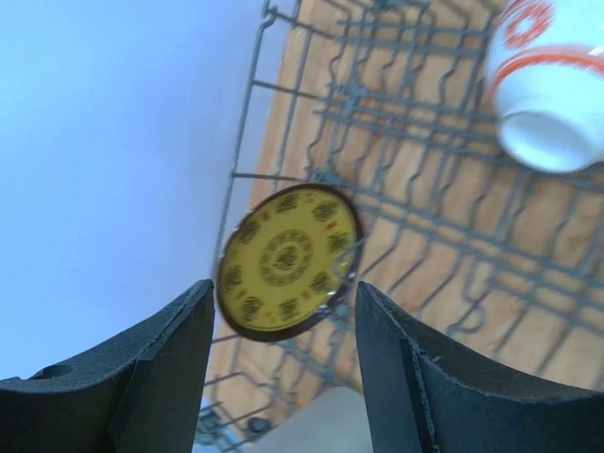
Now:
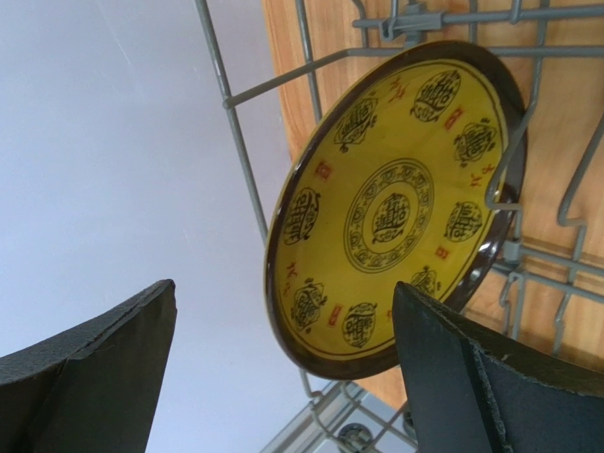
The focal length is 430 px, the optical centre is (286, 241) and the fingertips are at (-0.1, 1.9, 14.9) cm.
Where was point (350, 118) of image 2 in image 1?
[285, 199]
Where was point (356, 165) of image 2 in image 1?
[280, 222]
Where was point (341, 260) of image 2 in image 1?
[255, 265]
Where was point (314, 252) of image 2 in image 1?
[245, 253]
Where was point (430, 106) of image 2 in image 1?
[322, 214]
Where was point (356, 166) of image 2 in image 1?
[280, 223]
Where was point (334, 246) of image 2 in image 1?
[255, 256]
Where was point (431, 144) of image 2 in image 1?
[317, 232]
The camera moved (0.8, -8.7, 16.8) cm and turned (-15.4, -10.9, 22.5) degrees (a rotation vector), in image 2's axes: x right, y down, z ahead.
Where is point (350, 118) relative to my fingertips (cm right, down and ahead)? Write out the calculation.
Match in image 1: (285, 199)
Lens distortion: small
Corrected for the turn = (285, 199) rotated by (15.4, 10.9, -22.5) degrees = (327, 65)
Disparity in y = 65 - 118 = -53 px
Pixels from centre = 65 - 241 = -176 px
Depth = (focal length * move down - pixels from centre * move ahead) / disparity = (430 * (-8.7) - (-176) * 16.8) / (-53) = (-3741 - (-2956.8)) / (-53) = -784.2 / (-53) = 14.8 cm
Right of the camera = (x - centre x) * depth / focal length = (350 - 286) * 14.8 / 430 = 2.2 cm
Down from the camera = (y - centre y) * depth / focal length = (118 - 241) * 14.8 / 430 = -4.2 cm
From the fingertips = (right, down, depth) - fingertips = (2.2, -4.2, 14.8) - (-0.1, 1.9, 14.9) = (2.3, -6.1, -0.1) cm
Would the fingertips close on that exact spot? no
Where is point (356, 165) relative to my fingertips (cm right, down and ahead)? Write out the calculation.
Match in image 1: (280, 222)
Lens distortion: small
Corrected for the turn = (280, 222) rotated by (15.4, 10.9, -22.5) degrees = (332, 91)
Disparity in y = 91 - 165 = -74 px
Pixels from centre = 91 - 241 = -150 px
Depth = (focal length * move down - pixels from centre * move ahead) / disparity = (430 * (-8.7) - (-150) * 16.8) / (-74) = (-3741 - (-2520)) / (-74) = -1221 / (-74) = 16.5 cm
Right of the camera = (x - centre x) * depth / focal length = (356 - 286) * 16.5 / 430 = 2.7 cm
Down from the camera = (y - centre y) * depth / focal length = (165 - 241) * 16.5 / 430 = -2.9 cm
From the fingertips = (right, down, depth) - fingertips = (2.7, -2.9, 16.5) - (-0.1, 1.9, 14.9) = (2.8, -4.8, 1.6) cm
Would the fingertips close on that exact spot? no
